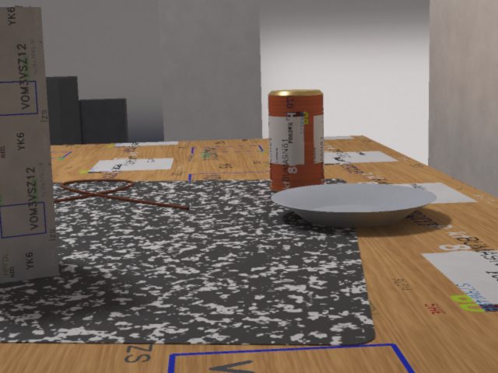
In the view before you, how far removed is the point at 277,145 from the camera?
0.926 meters

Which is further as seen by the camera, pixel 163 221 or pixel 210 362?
pixel 163 221

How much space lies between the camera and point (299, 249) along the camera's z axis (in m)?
0.665

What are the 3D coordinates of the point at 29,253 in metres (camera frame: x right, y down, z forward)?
(-0.165, 0.051, 0.591)

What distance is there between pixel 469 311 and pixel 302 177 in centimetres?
44.0

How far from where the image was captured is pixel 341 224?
741 mm

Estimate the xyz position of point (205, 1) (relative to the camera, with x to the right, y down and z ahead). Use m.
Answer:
(-0.171, -0.720, 3.058)

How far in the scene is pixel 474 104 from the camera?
4.425 ft

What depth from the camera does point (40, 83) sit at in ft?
1.893

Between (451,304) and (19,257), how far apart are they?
31.5 centimetres

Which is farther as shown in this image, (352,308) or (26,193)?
(26,193)

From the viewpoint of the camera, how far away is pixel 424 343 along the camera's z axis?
0.444 m

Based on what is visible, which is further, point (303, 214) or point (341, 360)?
point (303, 214)

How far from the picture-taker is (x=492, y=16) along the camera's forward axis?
1251 millimetres

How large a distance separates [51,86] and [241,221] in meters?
2.562

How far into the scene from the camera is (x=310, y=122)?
915 millimetres

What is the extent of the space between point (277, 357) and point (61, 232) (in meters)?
0.385
